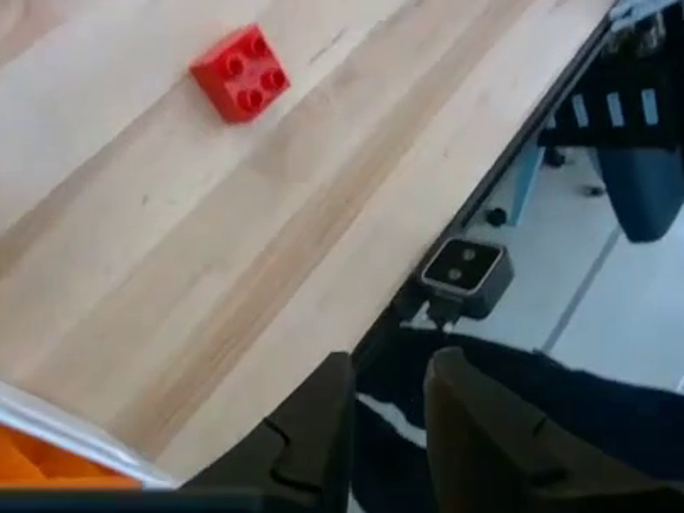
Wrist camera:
The depth of pixel (544, 320) is 221.9 centimetres.
Between pixel (121, 395) and pixel (637, 220), the one that lies farther from the camera is pixel (637, 220).
The depth at pixel (268, 395) is 30.5 centimetres.
Between pixel (121, 395) and pixel (639, 346), the distance is 305.1 centimetres.
Of pixel (639, 346) and pixel (424, 144), the one in front from the camera's view is pixel (424, 144).
